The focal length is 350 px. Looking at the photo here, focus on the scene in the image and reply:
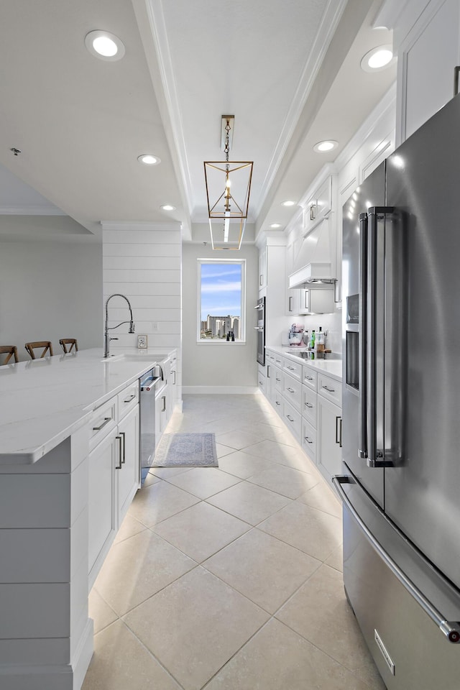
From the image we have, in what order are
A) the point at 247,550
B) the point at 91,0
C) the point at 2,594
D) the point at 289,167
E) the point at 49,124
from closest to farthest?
the point at 2,594 < the point at 91,0 < the point at 247,550 < the point at 49,124 < the point at 289,167

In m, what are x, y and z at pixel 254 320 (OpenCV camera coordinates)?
(0.43, -0.43, 6.32)

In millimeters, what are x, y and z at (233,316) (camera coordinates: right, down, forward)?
(59, -514, 6426)

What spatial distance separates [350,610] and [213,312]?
5.28 metres

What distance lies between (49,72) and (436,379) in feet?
7.70

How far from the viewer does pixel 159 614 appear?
4.75 ft

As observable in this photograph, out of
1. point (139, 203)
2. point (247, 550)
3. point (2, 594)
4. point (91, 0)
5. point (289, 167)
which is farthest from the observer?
point (139, 203)

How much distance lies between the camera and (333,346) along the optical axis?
12.3 ft

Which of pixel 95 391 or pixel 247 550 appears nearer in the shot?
pixel 95 391

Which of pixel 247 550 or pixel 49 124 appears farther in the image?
pixel 49 124

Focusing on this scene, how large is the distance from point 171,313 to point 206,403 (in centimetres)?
153

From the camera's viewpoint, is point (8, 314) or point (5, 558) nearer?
point (5, 558)

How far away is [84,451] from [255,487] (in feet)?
5.65

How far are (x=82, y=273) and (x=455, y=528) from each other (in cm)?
653

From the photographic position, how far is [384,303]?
3.56ft

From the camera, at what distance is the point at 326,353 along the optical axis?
370 centimetres

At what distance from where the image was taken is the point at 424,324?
0.92 m

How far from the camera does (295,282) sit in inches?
156

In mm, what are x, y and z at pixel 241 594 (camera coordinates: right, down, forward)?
(49, 1096, 1558)

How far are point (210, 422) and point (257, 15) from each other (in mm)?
3703

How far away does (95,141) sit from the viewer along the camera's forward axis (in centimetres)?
261

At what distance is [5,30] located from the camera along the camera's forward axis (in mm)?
1608

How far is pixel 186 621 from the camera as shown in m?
1.41
